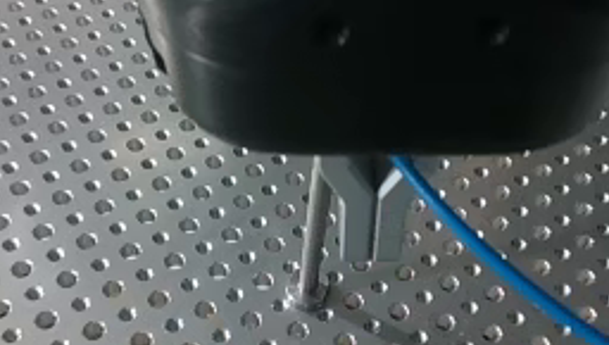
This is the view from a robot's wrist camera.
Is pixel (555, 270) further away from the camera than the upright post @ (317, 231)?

yes

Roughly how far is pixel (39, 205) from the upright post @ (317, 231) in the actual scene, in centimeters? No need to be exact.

14 centimeters

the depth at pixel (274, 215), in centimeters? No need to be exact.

34 centimeters

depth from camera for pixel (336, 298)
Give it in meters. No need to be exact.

0.31 meters

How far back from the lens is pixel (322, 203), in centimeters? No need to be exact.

26 centimeters

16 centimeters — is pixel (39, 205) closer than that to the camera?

no

